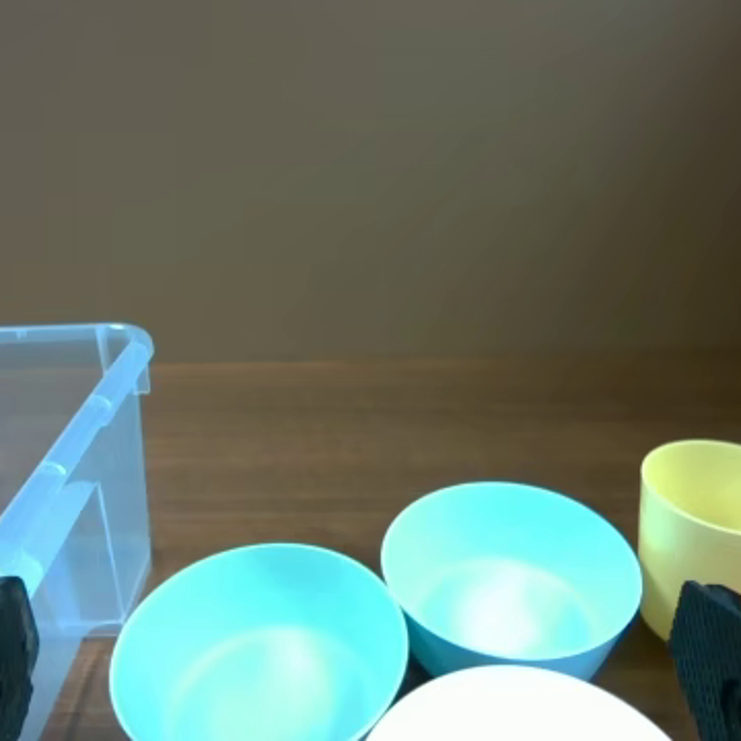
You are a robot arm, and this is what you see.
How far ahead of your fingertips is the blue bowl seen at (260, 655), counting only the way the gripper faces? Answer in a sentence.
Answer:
In the pointing direction, the distance still to close between the jaws and the blue bowl seen at (260, 655) is 16.0 centimetres.
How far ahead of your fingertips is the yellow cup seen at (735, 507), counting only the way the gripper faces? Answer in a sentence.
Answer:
In the pointing direction, the distance still to close between the jaws and the yellow cup seen at (735, 507) is 20.7 centimetres.
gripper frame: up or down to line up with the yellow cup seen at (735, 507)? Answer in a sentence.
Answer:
In the gripper's frame, the vertical direction toward the yellow cup seen at (735, 507) is down.
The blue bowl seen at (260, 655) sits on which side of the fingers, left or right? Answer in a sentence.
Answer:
To bring the tool in line with the blue bowl seen at (260, 655), nudge it left.
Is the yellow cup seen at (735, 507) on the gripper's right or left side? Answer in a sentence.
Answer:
To line up with the yellow cup seen at (735, 507), the gripper must shift right.
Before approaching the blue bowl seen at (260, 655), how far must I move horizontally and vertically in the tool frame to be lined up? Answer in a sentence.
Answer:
Aligning the claw with the blue bowl seen at (260, 655) in the tool frame takes 5.4 centimetres left and 18.5 centimetres down.
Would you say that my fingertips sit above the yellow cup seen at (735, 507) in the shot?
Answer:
No.
